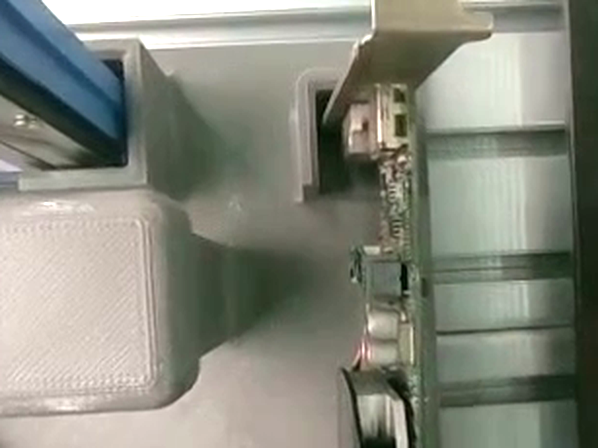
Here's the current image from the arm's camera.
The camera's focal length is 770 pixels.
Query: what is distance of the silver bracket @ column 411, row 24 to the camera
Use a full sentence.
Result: Measured from the camera, the silver bracket @ column 411, row 24 is 12.1 cm away.
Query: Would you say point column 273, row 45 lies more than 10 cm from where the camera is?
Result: yes
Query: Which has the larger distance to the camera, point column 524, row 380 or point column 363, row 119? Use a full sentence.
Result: Measured from the camera, the farther of point column 524, row 380 and point column 363, row 119 is point column 524, row 380.
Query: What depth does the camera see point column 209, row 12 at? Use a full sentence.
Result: From the lens, point column 209, row 12 is about 25.3 cm away.
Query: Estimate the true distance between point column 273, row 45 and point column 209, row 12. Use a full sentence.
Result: Measured point to point, point column 273, row 45 and point column 209, row 12 are 2.4 cm apart.
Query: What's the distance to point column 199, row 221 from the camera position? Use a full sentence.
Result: The z-distance from the camera to point column 199, row 221 is 24.2 cm.
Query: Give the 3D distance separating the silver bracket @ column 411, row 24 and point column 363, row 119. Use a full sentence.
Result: The distance of the silver bracket @ column 411, row 24 from point column 363, row 119 is about 5.9 cm.
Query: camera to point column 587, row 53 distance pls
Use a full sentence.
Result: Point column 587, row 53 appears at a camera distance of 22.8 cm.
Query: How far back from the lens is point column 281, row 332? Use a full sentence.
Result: The camera sees point column 281, row 332 at a depth of 23.8 cm.
